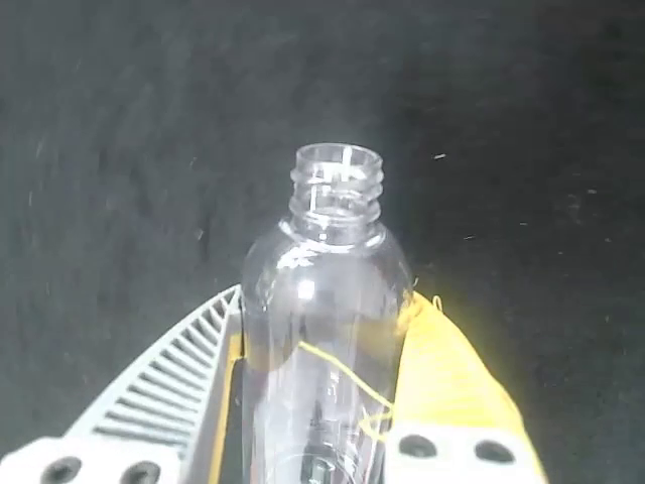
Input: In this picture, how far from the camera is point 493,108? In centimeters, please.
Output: 13.0 cm.
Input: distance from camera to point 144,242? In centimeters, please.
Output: 15.8 cm.
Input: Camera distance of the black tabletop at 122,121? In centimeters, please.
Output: 14.9 cm.
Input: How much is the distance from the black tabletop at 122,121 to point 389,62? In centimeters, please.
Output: 8.6 cm.
